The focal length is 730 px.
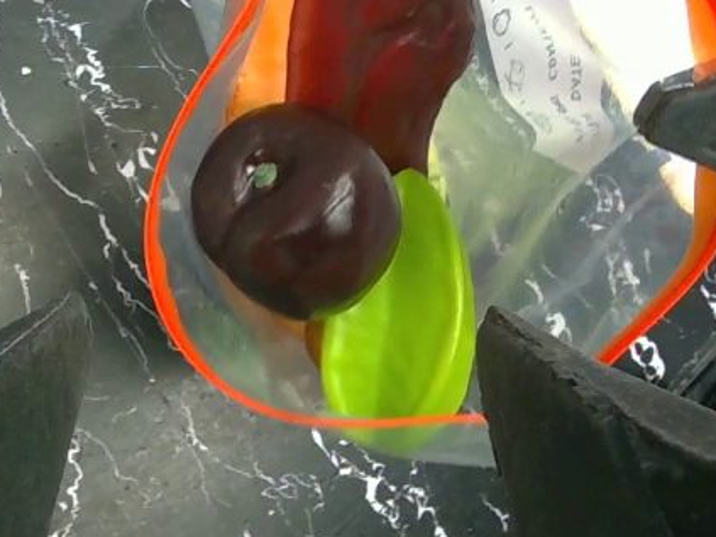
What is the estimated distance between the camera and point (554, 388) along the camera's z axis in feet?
0.332

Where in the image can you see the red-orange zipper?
(156, 219)

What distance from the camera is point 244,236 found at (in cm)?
19.8

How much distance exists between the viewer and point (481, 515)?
48.6 cm

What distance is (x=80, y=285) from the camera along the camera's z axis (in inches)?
14.56

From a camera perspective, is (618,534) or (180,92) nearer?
(618,534)

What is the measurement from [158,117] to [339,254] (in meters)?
0.242

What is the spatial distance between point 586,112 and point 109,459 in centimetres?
29.0

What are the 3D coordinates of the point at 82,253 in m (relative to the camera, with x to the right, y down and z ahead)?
(-0.144, -0.008, 0.371)

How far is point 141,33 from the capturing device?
15.69 inches

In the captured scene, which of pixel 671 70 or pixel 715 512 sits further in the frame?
pixel 671 70

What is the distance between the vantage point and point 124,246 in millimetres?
384

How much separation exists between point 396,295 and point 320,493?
235 mm

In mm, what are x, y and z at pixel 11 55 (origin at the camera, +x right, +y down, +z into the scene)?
(-181, -111, 361)

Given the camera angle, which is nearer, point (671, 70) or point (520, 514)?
point (520, 514)

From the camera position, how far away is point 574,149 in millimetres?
208

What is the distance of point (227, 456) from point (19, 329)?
30.1cm

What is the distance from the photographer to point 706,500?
6.5cm
